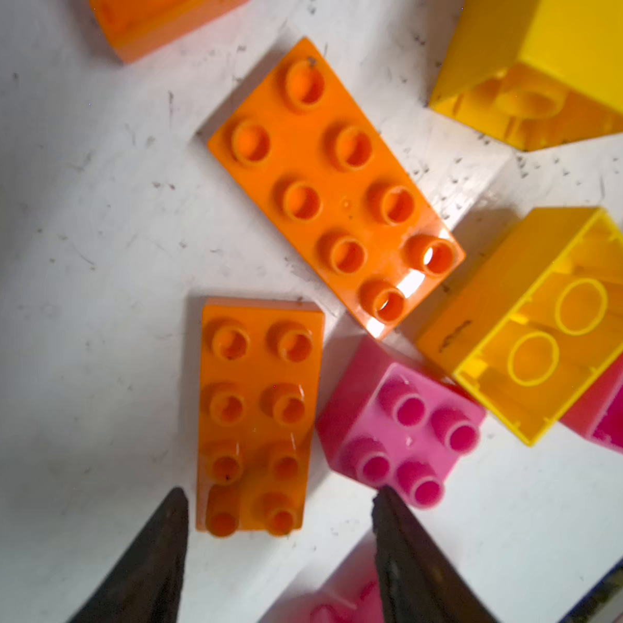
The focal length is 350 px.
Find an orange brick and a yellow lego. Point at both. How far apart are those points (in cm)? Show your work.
Orange brick: at (299, 146), depth ≈ 8.2 cm
Yellow lego: at (562, 297), depth ≈ 8.3 cm
Offset across the image ≈ 7.1 cm
Depth offset = 8.3 − 8.2 = 0.1 cm
Total distance = √(offset across the image² + depth offset²) = √(7.1² + 0.1²) = 7.1 cm
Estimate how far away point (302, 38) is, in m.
0.077
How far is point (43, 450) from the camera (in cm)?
10.1
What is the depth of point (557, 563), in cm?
13.3
